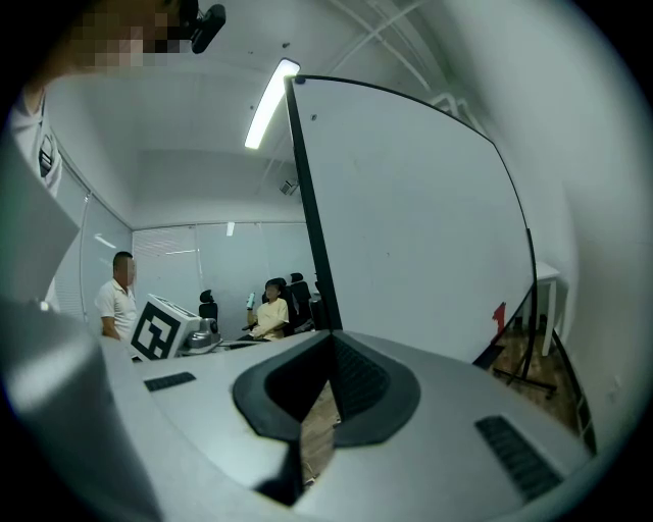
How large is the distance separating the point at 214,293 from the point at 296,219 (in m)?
2.214

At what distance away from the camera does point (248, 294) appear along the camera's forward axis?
2.574 meters

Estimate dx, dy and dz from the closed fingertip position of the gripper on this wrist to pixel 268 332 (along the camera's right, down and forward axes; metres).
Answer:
(-0.768, 0.912, 1.700)

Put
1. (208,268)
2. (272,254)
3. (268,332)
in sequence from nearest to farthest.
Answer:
(268,332) → (208,268) → (272,254)

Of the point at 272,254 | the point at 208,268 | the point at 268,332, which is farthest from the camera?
the point at 272,254

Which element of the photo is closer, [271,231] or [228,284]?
[228,284]

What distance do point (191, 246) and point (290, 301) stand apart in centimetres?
202.3

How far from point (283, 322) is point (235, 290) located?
124.4 centimetres

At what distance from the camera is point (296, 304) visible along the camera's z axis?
2.815 meters

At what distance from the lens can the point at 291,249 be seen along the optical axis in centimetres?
318.3

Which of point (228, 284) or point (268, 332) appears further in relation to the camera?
point (228, 284)

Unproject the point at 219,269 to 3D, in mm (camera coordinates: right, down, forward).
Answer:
(-1911, 200, 2377)

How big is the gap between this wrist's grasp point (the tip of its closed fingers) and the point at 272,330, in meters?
2.077

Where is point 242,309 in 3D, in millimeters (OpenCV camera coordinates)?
(-1540, 913, 2465)

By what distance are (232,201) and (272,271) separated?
1623mm

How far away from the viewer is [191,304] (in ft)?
6.622

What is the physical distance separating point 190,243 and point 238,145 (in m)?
2.027

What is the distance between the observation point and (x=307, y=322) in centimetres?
258.7

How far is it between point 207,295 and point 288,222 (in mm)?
2090

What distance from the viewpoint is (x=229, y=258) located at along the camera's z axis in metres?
2.493

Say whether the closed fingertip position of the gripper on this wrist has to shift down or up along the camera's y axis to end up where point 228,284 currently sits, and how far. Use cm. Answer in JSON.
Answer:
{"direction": "down", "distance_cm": 41.6}

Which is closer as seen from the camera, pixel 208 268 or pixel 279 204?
pixel 208 268

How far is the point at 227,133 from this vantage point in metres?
1.943

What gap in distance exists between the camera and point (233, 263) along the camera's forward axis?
8.263 ft

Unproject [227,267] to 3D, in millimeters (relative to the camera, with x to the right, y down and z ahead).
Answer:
(-1807, 166, 2448)

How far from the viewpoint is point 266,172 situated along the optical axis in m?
2.451
